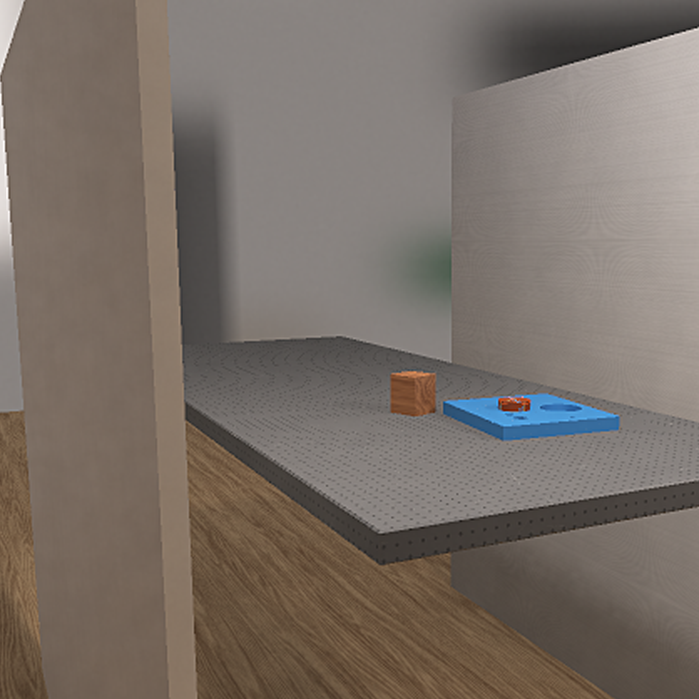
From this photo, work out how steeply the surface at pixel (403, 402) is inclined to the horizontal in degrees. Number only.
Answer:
90
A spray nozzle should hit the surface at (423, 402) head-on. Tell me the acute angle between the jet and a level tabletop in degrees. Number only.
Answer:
0
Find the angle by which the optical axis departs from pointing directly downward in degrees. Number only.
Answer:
83
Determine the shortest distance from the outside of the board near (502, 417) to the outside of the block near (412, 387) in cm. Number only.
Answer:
1.5
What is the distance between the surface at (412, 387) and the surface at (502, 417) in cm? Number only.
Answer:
15.0
